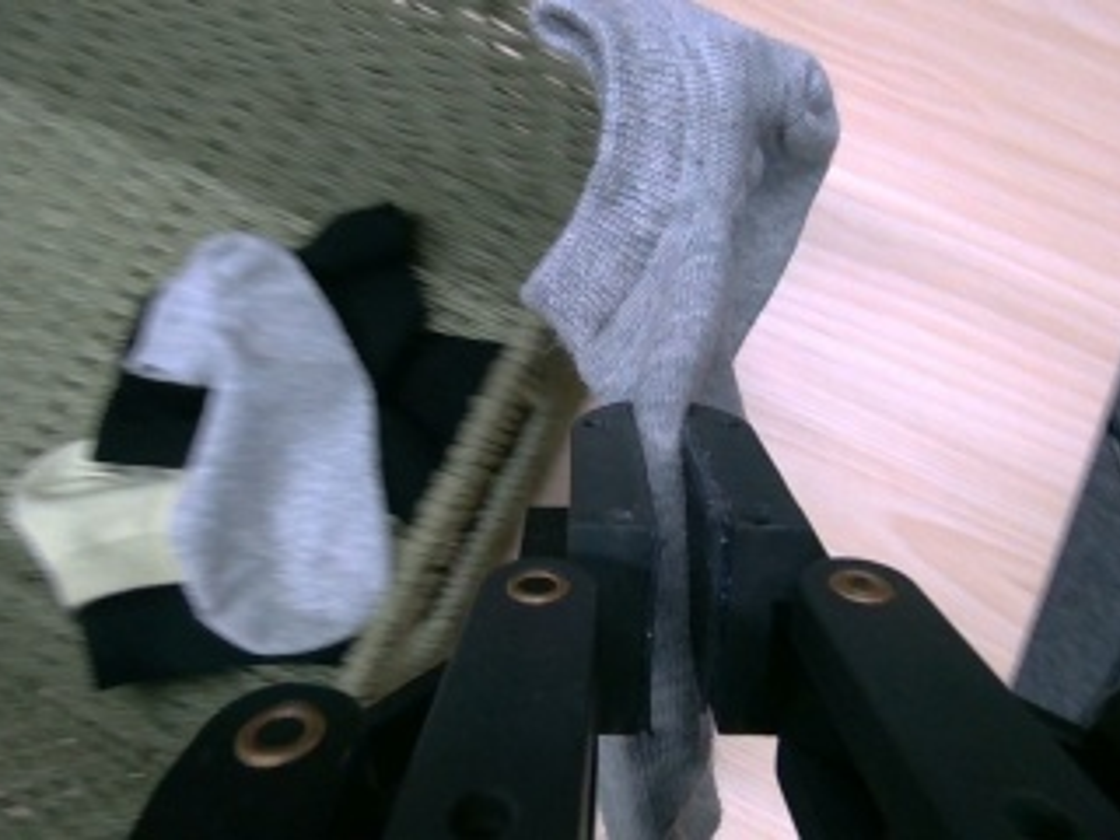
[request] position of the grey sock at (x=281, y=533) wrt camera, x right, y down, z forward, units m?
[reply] (-0.100, 0.038, 0.250)
